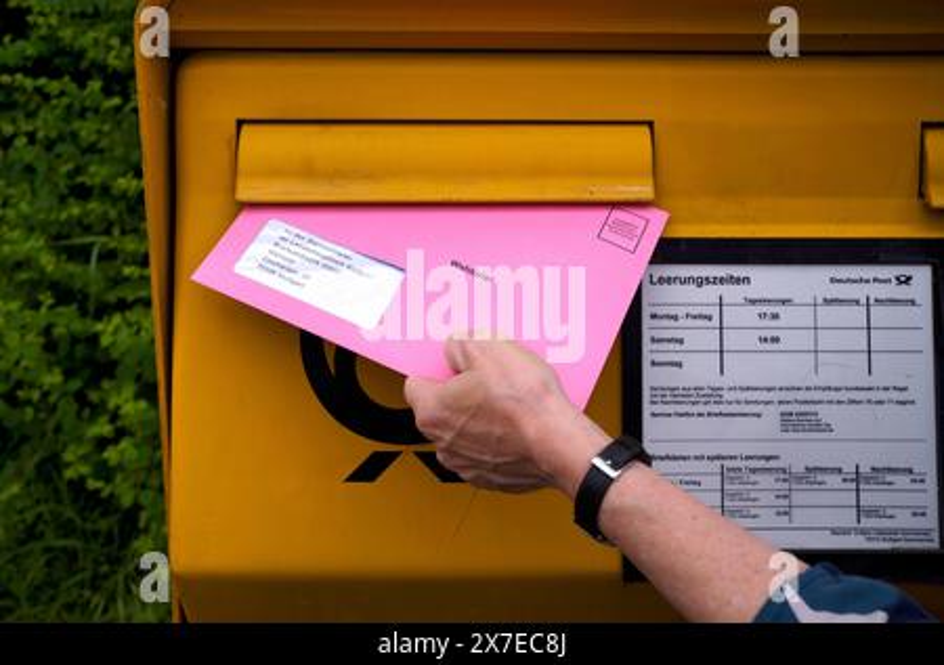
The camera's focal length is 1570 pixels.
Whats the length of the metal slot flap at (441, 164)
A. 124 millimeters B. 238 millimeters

B

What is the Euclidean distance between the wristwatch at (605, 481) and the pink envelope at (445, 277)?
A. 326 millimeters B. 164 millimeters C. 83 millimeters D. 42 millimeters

B

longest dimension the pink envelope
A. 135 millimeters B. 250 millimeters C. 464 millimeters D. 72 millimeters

B

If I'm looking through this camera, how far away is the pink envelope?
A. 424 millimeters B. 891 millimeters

B

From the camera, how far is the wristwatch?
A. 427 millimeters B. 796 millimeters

B

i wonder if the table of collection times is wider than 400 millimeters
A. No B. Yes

A

